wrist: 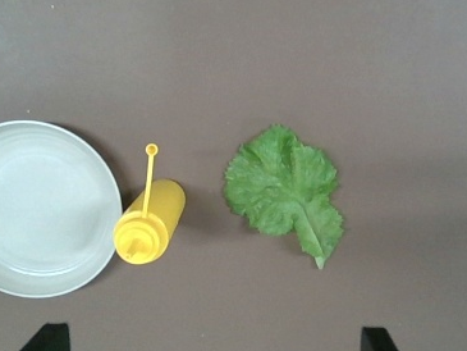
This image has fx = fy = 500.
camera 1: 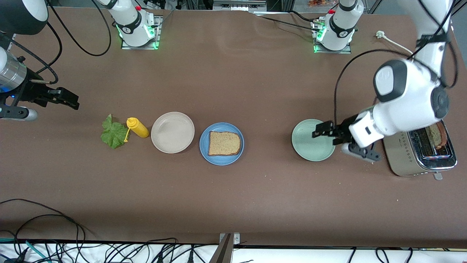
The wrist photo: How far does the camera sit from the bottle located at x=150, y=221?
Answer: 43 centimetres
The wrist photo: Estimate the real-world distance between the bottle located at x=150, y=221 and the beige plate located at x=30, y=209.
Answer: 21 centimetres
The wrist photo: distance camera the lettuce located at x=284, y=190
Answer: 55 centimetres
